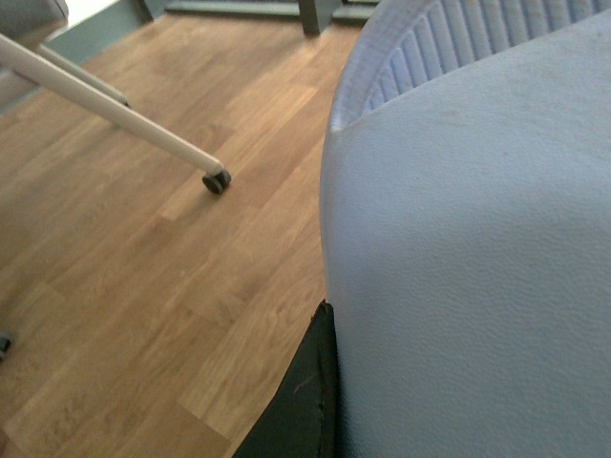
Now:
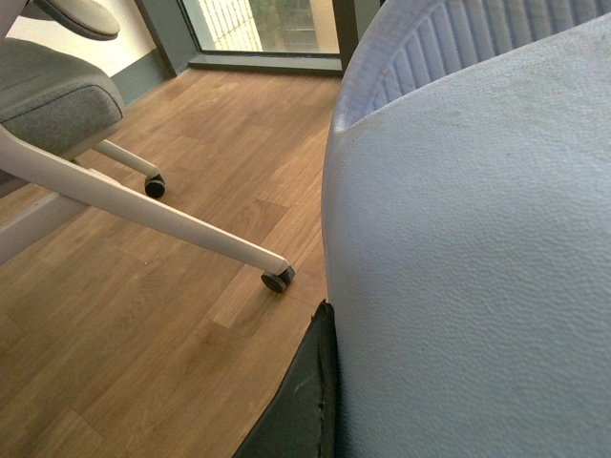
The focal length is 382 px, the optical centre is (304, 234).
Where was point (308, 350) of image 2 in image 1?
on the gripper
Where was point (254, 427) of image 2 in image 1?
on the gripper
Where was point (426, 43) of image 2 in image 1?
moved
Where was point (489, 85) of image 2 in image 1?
on the gripper
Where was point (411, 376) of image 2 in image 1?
on the gripper
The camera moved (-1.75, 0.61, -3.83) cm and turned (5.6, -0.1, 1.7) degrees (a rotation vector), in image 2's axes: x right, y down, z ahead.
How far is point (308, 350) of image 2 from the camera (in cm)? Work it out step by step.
Match in image 1: it moves with the camera, so can't triangulate
Depth by eye ~ 7.0 cm
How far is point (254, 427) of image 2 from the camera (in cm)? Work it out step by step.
Match in image 1: it moves with the camera, so can't triangulate
Depth by eye ~ 5.9 cm
